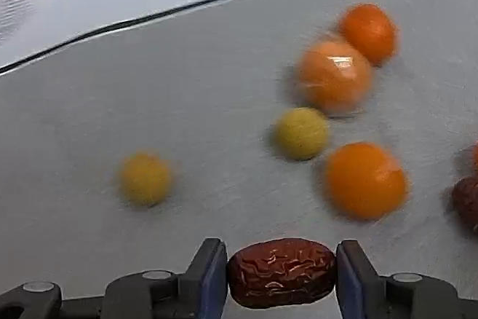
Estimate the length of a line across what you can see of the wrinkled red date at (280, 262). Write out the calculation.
Physical size ≈ 1.8 cm
Edges: (278, 239), (286, 306)
Size in pixels = √((286 − 278)² + (306 − 239)²) = 67 px
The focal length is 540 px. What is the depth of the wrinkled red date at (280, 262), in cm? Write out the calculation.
Distance from the camera = focal length × physical size ÷ size in pixels = 540 × 1.8 ÷ 67 = 14.5 cm
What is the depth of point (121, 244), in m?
0.259
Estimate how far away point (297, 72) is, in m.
0.324
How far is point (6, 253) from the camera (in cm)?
25.5
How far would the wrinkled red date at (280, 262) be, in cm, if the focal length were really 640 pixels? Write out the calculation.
Distance from the camera = focal length × physical size ÷ size in pixels = 640 × 1.8 ÷ 67 = 17.2 cm
